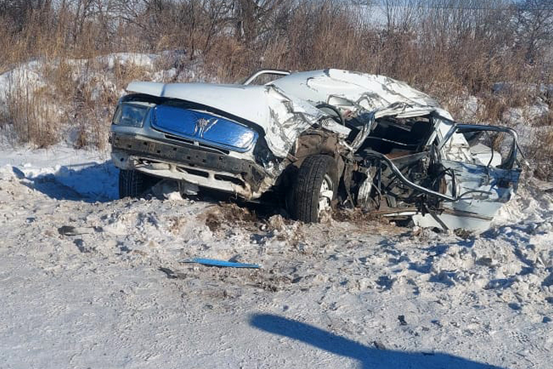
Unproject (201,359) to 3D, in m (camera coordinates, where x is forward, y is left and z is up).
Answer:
(3.32, 0.38, -0.89)

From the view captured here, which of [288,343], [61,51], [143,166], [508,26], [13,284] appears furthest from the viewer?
[508,26]

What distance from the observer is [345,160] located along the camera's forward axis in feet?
20.3

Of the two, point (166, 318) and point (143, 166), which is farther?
point (143, 166)

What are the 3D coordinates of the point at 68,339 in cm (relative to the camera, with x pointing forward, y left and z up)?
(347, 111, -82)

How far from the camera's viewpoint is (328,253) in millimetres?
5137

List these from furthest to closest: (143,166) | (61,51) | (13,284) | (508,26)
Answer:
(508,26), (61,51), (143,166), (13,284)

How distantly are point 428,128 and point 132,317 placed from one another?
419 centimetres

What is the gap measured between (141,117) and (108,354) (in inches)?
108

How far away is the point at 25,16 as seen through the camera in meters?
14.0

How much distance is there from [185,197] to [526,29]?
43.2 feet

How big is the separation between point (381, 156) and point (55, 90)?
22.9 ft

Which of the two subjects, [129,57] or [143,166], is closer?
[143,166]

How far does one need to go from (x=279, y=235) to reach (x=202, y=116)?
119 cm

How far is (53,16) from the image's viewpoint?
13273 mm

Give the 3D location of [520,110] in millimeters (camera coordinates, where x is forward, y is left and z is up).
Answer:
(11930, -4456, 1345)

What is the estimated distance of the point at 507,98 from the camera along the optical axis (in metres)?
12.2

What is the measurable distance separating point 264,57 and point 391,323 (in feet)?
32.9

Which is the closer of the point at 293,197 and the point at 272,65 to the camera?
the point at 293,197

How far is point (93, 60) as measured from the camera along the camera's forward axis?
11641mm

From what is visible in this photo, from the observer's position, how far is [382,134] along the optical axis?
7.38 m

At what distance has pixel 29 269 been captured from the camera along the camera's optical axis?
457cm

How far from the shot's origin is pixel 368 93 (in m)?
6.96
